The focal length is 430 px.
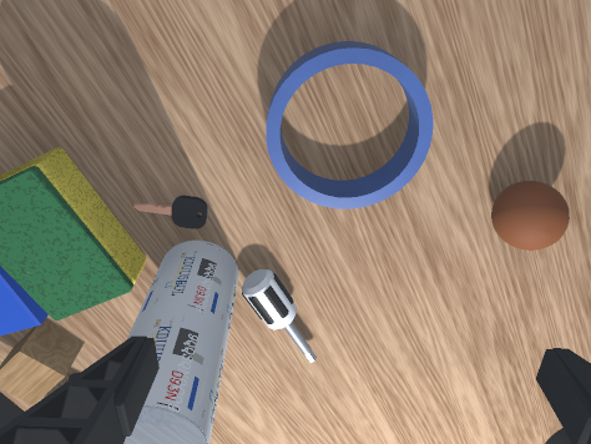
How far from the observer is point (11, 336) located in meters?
0.339

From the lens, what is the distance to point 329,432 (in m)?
0.402

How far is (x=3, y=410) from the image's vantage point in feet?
2.418

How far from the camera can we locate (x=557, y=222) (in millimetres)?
243

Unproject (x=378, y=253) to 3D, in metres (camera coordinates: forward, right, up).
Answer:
(0.303, 0.058, -0.022)

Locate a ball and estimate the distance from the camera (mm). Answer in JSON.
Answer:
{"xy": [530, 215], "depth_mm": 244}

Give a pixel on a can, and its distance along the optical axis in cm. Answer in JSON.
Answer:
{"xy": [186, 362], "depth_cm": 20.8}

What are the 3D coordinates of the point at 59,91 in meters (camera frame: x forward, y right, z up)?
(0.246, -0.132, 0.073)

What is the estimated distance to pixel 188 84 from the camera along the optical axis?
0.799 ft

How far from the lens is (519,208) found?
0.248 m

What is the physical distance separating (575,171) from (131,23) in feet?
0.914

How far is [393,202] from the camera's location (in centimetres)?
28.3

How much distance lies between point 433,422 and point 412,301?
146 millimetres

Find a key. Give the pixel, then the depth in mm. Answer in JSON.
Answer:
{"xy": [180, 211], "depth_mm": 281}

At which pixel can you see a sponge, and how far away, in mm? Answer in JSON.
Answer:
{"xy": [52, 235], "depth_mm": 253}

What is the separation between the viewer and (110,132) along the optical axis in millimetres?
258

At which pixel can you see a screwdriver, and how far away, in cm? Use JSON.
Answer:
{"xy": [274, 306], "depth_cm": 29.4}
